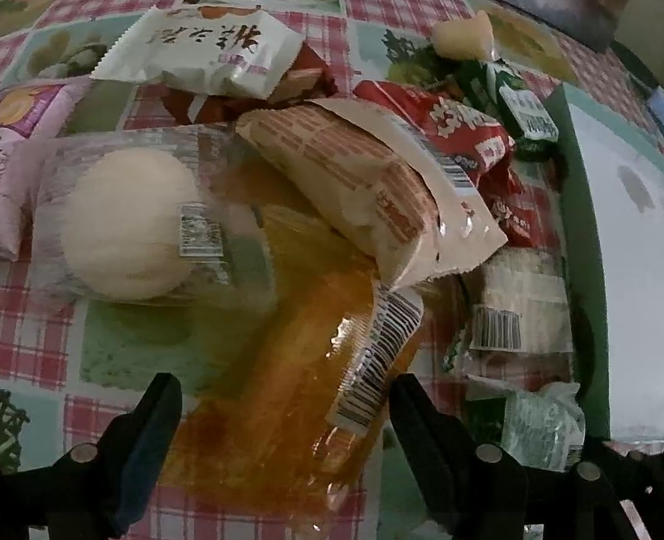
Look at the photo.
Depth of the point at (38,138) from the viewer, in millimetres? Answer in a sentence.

The point at (38,138) appears at a camera distance of 120 millimetres.

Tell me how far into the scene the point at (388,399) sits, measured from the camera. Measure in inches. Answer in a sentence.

The point at (388,399) sits 4.2 inches from the camera.

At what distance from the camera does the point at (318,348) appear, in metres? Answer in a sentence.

Along the camera's viewing axis, the point at (318,348) is 0.100 metres out.

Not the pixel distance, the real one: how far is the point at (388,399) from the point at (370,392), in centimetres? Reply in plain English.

Straight-line distance, the point at (388,399) to the point at (370,392): 1.0 centimetres.

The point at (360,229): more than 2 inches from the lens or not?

yes

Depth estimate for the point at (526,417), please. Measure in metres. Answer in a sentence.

The point at (526,417) is at a depth of 0.122 metres.

